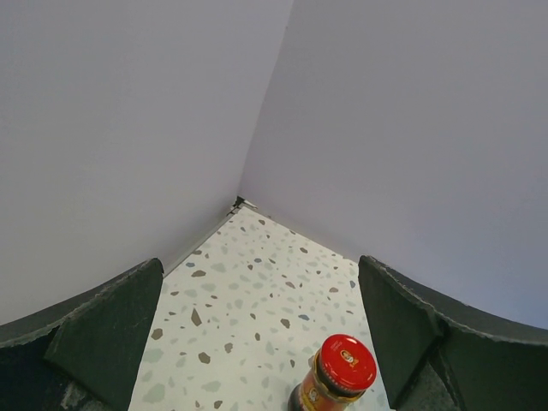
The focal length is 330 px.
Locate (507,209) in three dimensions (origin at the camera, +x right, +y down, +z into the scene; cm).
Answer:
(42.1, 0.2, 61.0)

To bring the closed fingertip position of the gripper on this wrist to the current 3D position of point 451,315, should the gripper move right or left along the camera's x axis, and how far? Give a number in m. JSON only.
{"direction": "right", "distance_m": 0.051}

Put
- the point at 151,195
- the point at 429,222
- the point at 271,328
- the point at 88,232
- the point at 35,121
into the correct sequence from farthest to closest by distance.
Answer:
the point at 429,222
the point at 271,328
the point at 151,195
the point at 88,232
the point at 35,121

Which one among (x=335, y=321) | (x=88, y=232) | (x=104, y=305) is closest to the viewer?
(x=104, y=305)

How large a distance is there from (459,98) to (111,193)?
1.852 ft

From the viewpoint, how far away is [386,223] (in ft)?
2.351

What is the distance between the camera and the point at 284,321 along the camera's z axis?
1.827ft

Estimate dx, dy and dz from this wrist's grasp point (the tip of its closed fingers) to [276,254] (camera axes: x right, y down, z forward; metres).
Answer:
(0.003, 0.071, 0.542)

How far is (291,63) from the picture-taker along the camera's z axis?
654 millimetres

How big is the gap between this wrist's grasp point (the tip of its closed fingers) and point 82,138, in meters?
0.271

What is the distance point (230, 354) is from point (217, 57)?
42.7 cm

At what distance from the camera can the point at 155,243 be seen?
558 mm

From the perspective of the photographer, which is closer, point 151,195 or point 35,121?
point 35,121

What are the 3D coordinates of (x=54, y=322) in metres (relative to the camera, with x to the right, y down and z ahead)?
(-0.056, 0.028, 0.082)

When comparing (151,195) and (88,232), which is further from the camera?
(151,195)

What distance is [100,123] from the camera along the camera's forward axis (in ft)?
1.102

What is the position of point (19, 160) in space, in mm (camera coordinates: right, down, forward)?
(-217, -40, 275)

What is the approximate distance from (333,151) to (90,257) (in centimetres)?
48.3

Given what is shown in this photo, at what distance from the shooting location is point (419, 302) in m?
0.091

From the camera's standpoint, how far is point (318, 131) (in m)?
0.690

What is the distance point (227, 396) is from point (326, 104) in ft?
1.746

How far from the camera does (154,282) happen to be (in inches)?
5.43

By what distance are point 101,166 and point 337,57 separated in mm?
459

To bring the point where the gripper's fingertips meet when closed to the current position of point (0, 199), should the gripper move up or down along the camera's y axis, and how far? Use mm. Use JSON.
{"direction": "up", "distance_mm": 31}

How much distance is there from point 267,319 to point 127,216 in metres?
0.273

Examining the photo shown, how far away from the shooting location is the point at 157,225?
1.763 feet

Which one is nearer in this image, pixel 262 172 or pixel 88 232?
pixel 88 232
